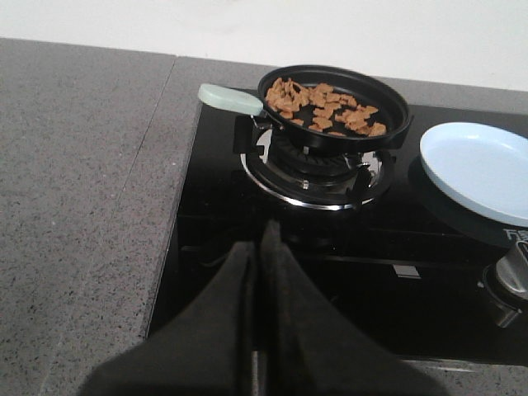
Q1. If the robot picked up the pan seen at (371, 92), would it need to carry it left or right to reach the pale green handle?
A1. left

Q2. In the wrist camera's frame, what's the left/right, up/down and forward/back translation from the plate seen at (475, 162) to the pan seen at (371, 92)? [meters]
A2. left 0.14, then up 0.08, then back 0.02

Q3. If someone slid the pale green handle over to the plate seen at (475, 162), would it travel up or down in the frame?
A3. down

